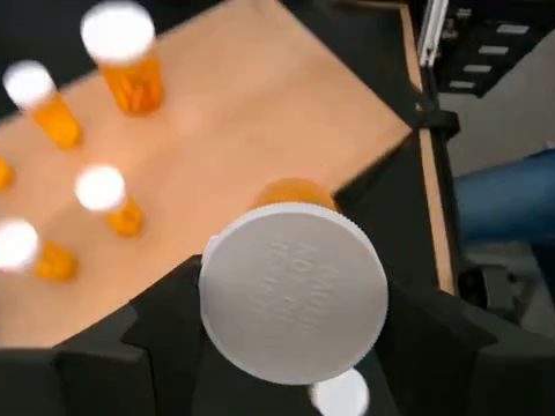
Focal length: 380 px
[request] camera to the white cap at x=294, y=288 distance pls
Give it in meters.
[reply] Approx. 0.087 m
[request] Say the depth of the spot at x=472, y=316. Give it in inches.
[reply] Approx. 2.8 in
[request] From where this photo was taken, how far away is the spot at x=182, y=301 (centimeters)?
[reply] Approx. 7.7 cm
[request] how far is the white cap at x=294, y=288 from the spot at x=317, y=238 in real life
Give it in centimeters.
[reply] Approx. 1.3 cm
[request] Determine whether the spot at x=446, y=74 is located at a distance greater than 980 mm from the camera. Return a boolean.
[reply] False
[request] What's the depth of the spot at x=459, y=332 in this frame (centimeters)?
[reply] Approx. 6.6 cm
